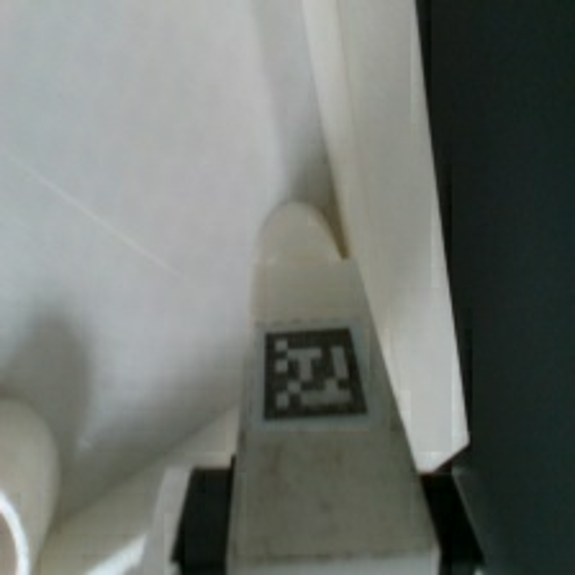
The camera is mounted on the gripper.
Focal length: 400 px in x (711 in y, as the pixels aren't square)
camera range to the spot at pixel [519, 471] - 17.9 centimetres
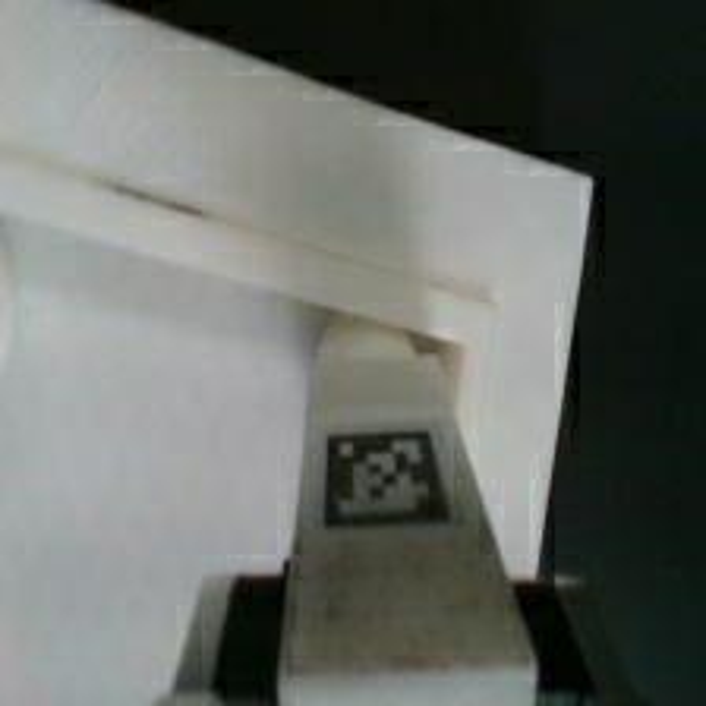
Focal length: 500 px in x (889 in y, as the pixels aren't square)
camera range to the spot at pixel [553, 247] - 12.3 centimetres
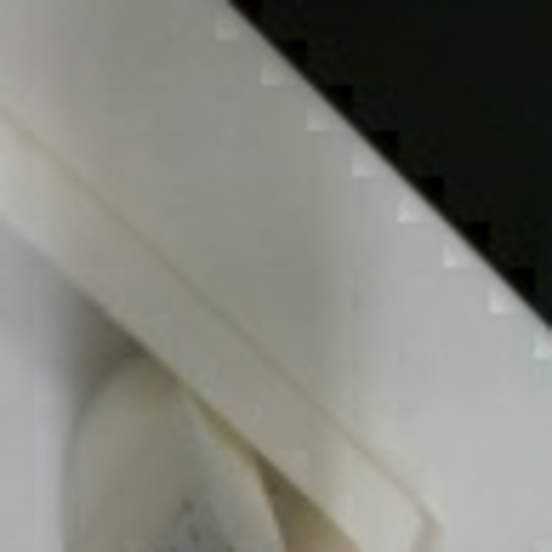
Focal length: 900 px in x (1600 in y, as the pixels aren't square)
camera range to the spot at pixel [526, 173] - 15.3 centimetres
